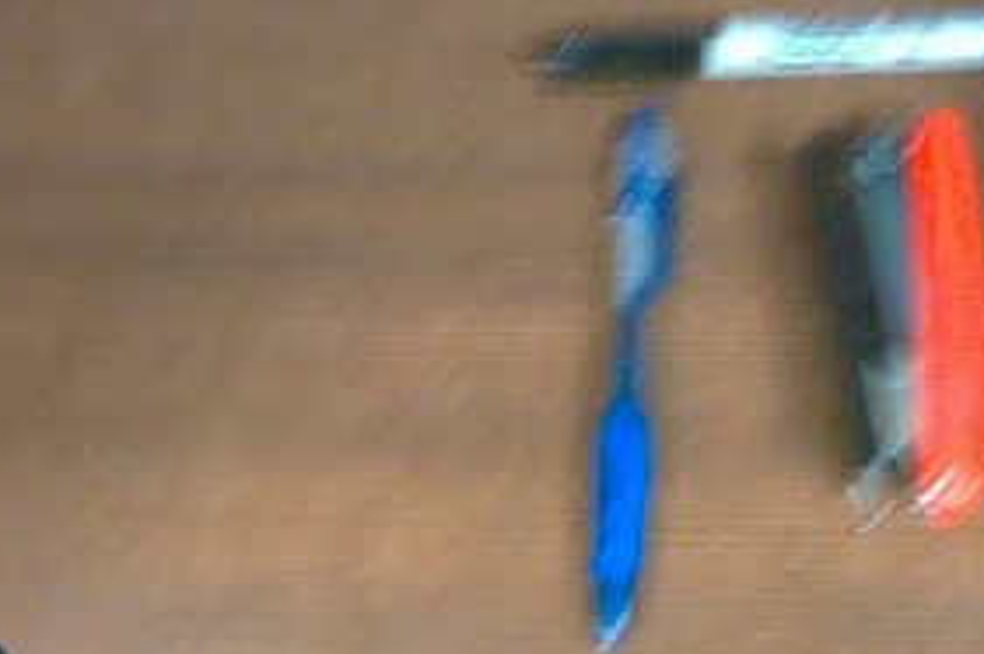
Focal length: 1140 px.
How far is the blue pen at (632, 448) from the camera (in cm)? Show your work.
Real size ≈ 14.4 cm
Edge pixels: (623, 639), (650, 105)
Size in pixels = √((650 − 623)² + (639 − 105)²) = 535 px
Distance from the camera = focal length × real size / size in pixels = 1140 × 14.4 / 535 = 30.7 cm
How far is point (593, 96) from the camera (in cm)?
32.9
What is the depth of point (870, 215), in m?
0.292
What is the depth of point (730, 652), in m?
0.269
